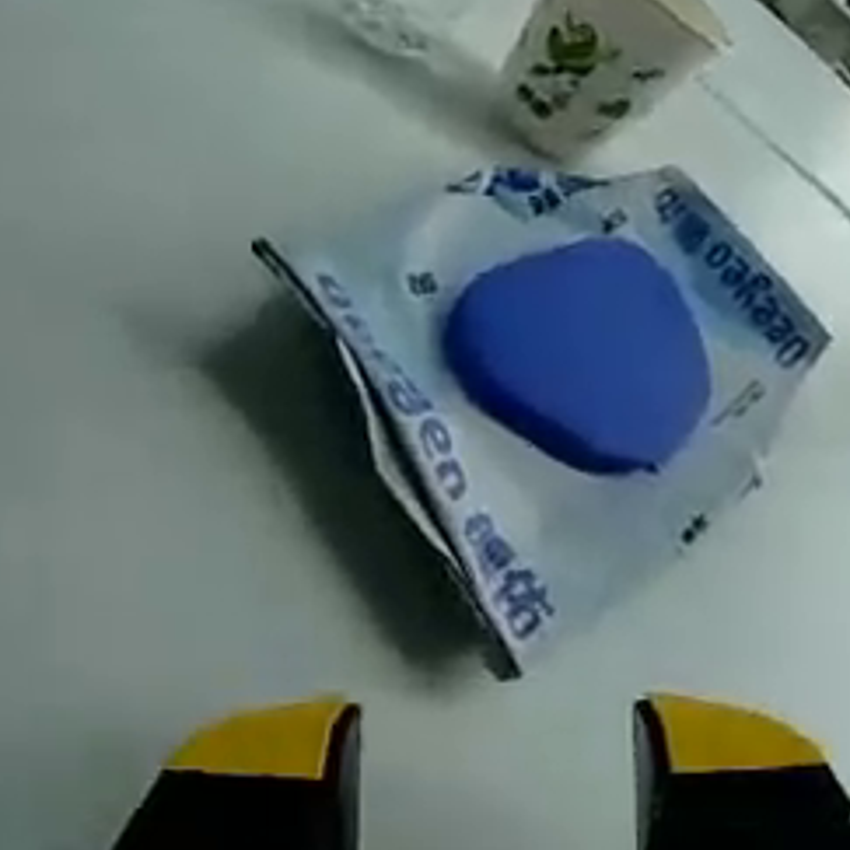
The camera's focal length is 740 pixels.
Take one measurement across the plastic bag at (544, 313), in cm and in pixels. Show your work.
Real size ≈ 12.7 cm
Opposite edges: (460, 186), (695, 542)
Size in pixels = sqrt((695 - 460)^2 + (542 - 186)^2) = 427 px
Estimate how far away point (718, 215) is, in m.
0.286
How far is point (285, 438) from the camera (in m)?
0.156
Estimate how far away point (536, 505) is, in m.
0.176
